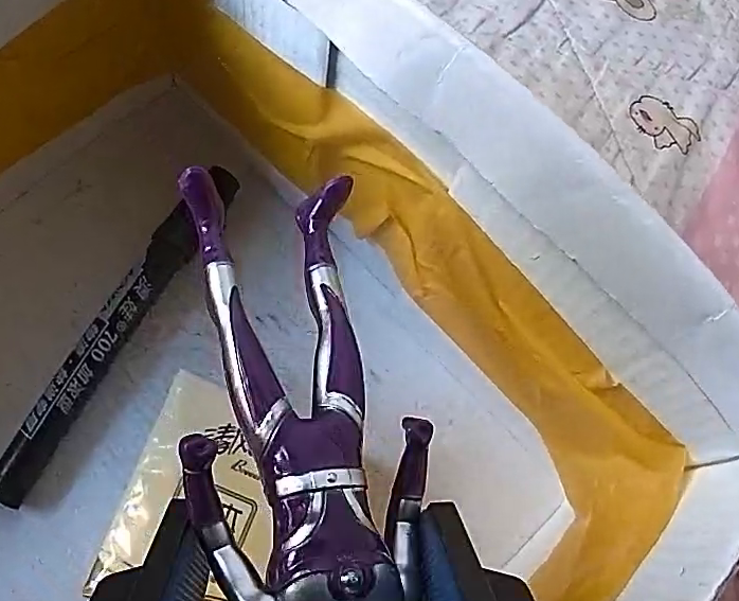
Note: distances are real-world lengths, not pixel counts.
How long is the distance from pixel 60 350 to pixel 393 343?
0.11 meters

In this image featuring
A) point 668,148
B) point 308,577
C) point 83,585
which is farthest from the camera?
point 668,148

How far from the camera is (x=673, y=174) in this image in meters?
0.26

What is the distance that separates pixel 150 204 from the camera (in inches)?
8.82

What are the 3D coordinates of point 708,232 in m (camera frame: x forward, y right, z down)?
(0.253, 0.148, -0.031)

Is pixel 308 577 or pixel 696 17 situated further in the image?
pixel 696 17

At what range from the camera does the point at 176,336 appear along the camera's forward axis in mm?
208

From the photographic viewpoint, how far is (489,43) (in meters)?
0.27

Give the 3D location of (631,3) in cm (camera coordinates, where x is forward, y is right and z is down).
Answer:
(29.5, 14.0, -15.6)

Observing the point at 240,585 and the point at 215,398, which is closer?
the point at 240,585

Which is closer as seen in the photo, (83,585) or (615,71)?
(83,585)

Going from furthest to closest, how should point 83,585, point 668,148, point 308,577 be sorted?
1. point 668,148
2. point 83,585
3. point 308,577

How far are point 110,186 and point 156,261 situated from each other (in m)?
0.04

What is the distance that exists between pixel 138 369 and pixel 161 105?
0.11 meters

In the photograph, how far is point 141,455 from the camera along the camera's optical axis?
0.19m

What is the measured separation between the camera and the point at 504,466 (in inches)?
8.19

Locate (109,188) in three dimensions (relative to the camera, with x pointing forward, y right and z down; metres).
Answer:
(0.226, -0.096, -0.043)

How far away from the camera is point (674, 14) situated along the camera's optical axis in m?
0.30

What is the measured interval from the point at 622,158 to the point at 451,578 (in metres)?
0.22

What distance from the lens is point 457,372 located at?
0.22m

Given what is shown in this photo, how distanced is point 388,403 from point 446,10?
0.579 feet

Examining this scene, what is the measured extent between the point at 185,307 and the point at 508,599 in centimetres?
15.5

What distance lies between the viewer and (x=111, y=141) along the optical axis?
233 millimetres
